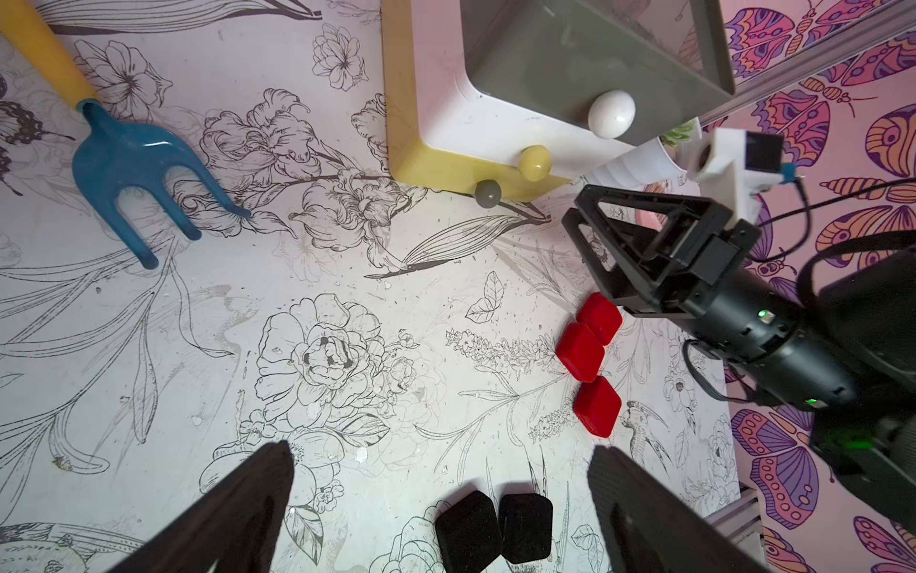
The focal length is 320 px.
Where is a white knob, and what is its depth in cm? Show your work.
Position in the image: (612, 112)
Edge pixels: (588, 114), (634, 114)
Size in pixels = 634 - 588 = 46 px
Physical size ~ 3.0 cm
Distance = focal length * physical size / size in pixels = 320 * 3.0 / 46 = 20.9 cm
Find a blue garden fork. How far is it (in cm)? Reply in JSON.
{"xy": [129, 153], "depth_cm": 22.8}
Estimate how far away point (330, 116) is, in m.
0.31
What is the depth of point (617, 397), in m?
0.42
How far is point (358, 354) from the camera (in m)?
0.29
